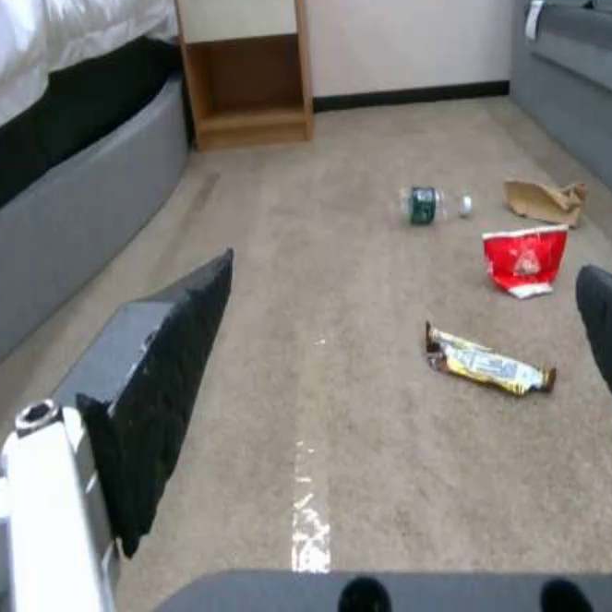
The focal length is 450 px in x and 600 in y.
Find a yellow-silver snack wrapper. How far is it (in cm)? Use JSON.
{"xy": [490, 368], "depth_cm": 67.1}
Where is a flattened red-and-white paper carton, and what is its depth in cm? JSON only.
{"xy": [524, 260], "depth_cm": 83.4}
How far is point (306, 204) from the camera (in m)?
1.191
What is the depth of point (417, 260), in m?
0.947
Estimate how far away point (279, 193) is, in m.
1.255
